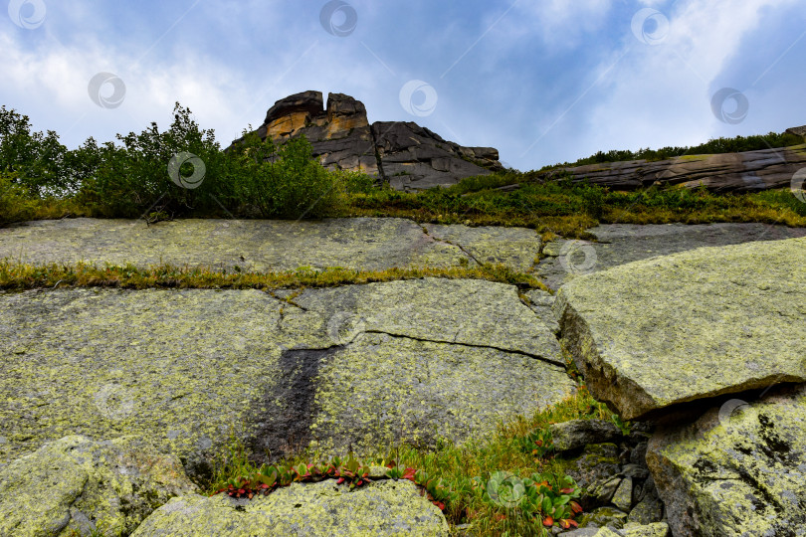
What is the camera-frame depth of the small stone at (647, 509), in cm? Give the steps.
Opposite edges: (628, 514), (663, 513)
True size across the view ≈ 30.3 cm
Size in the image = √((663 - 628)² + (514 - 513)²) = 35 px
Focal length ≈ 420 px
Depth = focal length × true size / size in the image = 420 × 30.3 / 35 = 363.6 cm
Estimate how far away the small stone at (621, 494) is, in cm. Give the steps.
Opposite edges: (625, 477), (623, 511)
True size across the view ≈ 32.2 cm
Size in the image = √((625 - 623)² + (511 - 477)²) = 34 px
Depth = focal length × true size / size in the image = 420 × 32.2 / 34 = 397.8 cm
